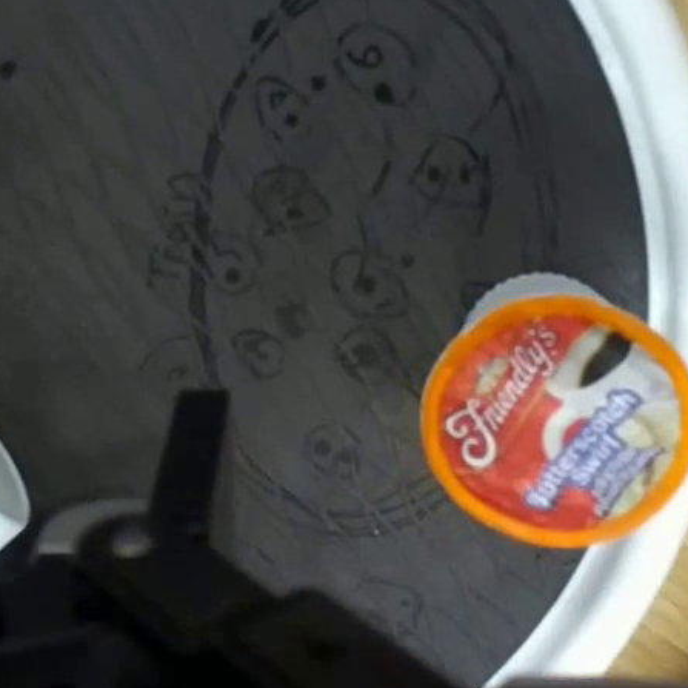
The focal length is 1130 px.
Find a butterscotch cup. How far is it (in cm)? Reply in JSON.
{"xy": [561, 422], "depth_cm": 20.6}
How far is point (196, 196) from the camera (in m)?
0.245
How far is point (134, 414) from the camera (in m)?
0.260
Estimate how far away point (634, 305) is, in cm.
24.5
